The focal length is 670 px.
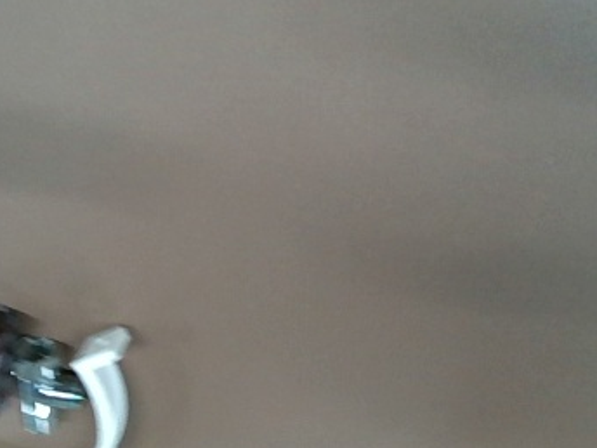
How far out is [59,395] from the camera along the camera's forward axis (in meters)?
0.37

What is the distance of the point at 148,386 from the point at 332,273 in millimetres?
130

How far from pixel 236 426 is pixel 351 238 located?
0.460 feet

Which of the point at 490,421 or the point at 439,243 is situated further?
the point at 490,421

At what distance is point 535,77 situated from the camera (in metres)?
0.31

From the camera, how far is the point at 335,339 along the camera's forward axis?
37.0 centimetres

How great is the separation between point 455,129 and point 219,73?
0.11 metres

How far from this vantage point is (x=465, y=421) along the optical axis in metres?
0.39

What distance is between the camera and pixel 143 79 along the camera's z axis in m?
0.31

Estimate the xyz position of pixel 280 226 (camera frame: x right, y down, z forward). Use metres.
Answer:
(-0.010, 0.002, 0.342)

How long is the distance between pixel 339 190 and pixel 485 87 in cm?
8.1

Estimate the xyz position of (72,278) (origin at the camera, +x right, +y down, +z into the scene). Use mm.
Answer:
(-124, 30, 357)

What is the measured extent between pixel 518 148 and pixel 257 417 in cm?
20.8

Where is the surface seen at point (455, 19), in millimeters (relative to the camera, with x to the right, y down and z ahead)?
(67, -88, 300)

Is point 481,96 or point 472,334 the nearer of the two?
point 481,96

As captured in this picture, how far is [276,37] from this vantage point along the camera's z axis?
0.996ft

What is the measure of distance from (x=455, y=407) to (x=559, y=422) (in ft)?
0.20

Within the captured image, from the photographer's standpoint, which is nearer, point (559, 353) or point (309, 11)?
point (309, 11)

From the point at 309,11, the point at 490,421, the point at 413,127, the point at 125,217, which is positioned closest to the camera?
the point at 309,11

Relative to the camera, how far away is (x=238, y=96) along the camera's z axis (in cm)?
31.5

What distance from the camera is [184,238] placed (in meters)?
0.35

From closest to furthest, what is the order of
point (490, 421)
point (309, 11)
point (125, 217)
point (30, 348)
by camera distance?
point (309, 11)
point (125, 217)
point (30, 348)
point (490, 421)

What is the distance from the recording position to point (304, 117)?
31.9cm
